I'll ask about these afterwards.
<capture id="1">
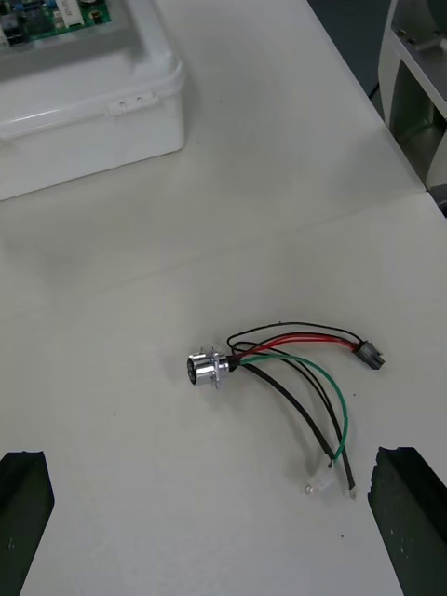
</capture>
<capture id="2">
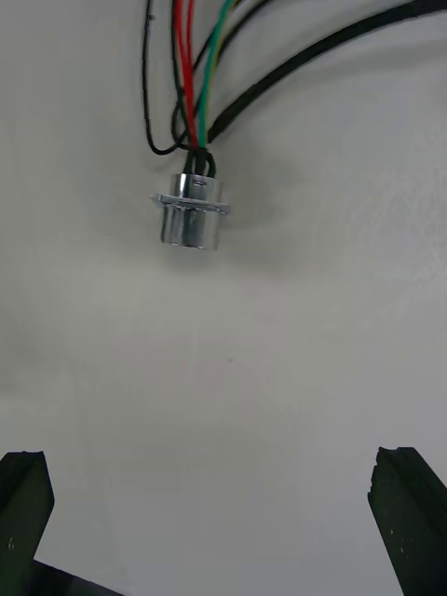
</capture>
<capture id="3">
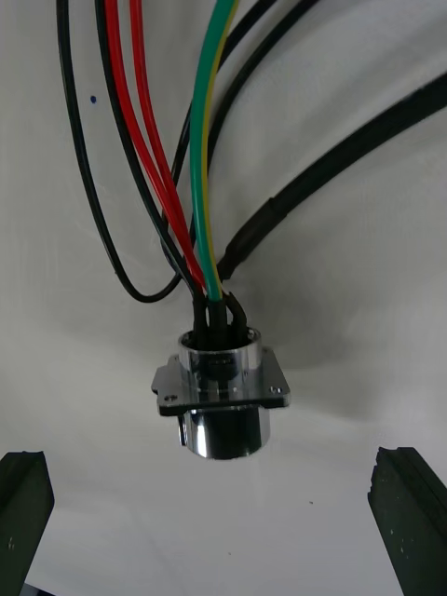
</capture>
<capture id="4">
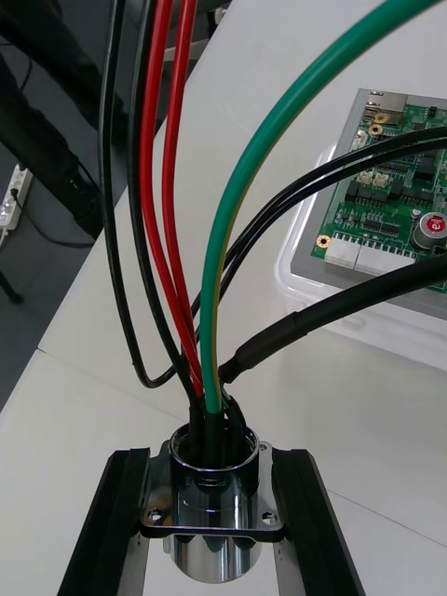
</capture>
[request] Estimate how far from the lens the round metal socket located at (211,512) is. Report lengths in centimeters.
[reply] 8.8cm.
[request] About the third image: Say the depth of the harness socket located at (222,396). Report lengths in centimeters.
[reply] 9.3cm.
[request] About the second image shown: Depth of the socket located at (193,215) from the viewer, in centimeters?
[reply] 15.7cm.
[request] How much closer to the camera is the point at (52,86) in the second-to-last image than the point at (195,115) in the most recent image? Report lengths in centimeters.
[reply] 41.4cm.
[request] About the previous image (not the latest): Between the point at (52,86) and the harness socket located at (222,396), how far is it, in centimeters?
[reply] 8.7cm.
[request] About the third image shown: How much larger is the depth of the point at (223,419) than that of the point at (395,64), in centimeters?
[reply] 2.7cm.
